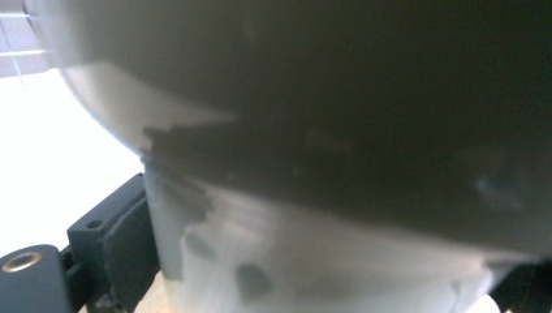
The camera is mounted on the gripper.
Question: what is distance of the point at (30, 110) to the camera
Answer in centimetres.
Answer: About 30.4 cm from the camera.

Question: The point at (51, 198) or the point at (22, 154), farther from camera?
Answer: I think the point at (22, 154).

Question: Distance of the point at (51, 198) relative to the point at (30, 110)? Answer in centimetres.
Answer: Roughly 17.1 cm in a straight line.

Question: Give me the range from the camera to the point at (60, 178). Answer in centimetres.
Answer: It's 21.6 cm away.

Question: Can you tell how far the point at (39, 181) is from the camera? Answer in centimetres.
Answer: That's 21.0 cm.

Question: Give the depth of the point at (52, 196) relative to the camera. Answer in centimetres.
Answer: Estimated at 19.9 cm.

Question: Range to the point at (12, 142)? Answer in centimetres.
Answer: Roughly 25.0 cm.

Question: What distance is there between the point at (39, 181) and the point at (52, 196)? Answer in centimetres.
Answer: It's about 2.3 cm.

